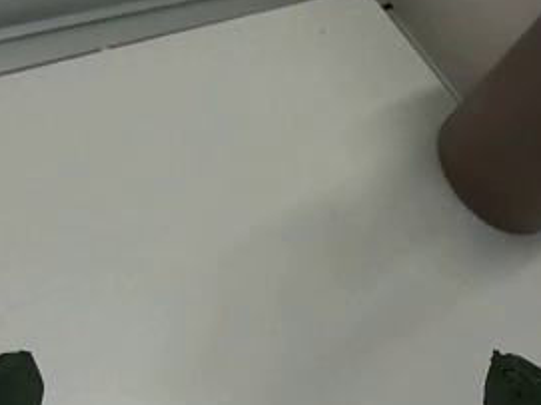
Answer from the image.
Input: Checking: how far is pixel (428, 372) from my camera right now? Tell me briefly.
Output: Around 65.2 cm.
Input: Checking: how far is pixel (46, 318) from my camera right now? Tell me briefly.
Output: Around 52.0 cm.
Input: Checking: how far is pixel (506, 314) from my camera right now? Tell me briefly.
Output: Around 73.8 cm.
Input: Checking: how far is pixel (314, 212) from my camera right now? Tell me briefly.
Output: Around 69.0 cm.
